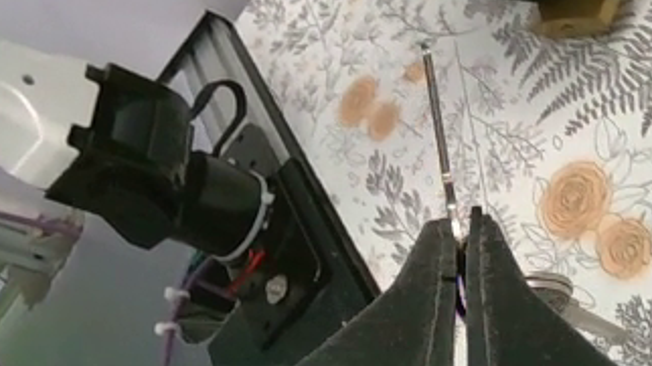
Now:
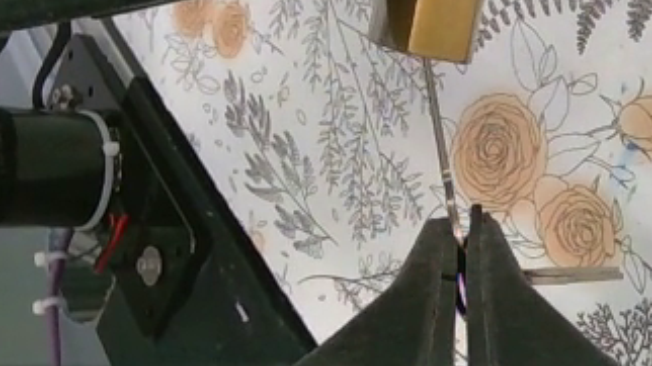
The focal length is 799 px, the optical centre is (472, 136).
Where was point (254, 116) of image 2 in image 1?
[390, 180]
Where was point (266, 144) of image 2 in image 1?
[396, 200]
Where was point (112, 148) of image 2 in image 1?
[268, 198]
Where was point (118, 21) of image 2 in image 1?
[287, 114]
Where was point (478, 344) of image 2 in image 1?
on the gripper
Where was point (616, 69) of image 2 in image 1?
out of view
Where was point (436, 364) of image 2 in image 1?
on the gripper
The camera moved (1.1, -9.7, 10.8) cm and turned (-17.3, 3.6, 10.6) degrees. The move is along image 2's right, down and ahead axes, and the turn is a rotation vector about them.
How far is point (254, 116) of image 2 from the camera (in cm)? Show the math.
Same point in image 1: (390, 180)
Lens distortion: small
With the camera's turn undone = (390, 180) rotated by (17.3, -3.6, -10.6) degrees = (323, -45)
Disparity in y = -45 − 116 = -161 px
Pixels from centre = -45 − 136 = -181 px
Depth = (focal length × move down − pixels from centre × move ahead) ÷ disparity = (799 × (-9.7) − (-181) × 10.8) ÷ (-161) = (-7750.3 − (-1954.8)) ÷ (-161) = -5795.5 ÷ (-161) = 36.0 cm
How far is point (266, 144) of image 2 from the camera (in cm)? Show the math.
Same point in image 1: (396, 200)
Lens distortion: small
With the camera's turn undone = (396, 200) rotated by (17.3, -3.6, -10.6) degrees = (334, -25)
Disparity in y = -25 − 144 = -169 px
Pixels from centre = -25 − 136 = -161 px
Depth = (focal length × move down − pixels from centre × move ahead) ÷ disparity = (799 × (-9.7) − (-161) × 10.8) ÷ (-169) = (-7750.3 − (-1738.8)) ÷ (-169) = -6011.5 ÷ (-169) = 35.6 cm
